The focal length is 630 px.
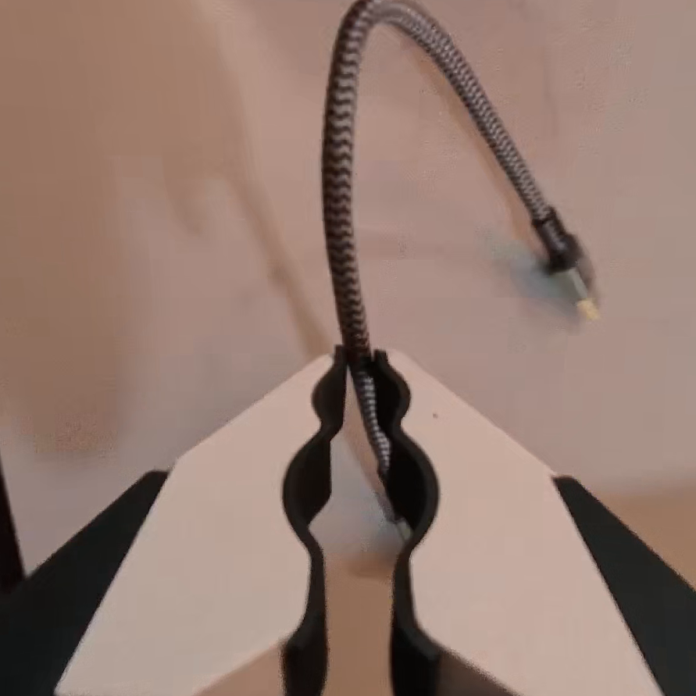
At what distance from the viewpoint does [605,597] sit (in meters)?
0.07

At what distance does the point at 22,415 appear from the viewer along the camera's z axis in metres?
0.17

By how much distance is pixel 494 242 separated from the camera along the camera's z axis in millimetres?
225

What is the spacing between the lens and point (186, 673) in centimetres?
6.4

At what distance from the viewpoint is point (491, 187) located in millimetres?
225

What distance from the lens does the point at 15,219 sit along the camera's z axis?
0.17 meters

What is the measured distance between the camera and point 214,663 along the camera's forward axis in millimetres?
65

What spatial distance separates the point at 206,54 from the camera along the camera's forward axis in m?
0.19
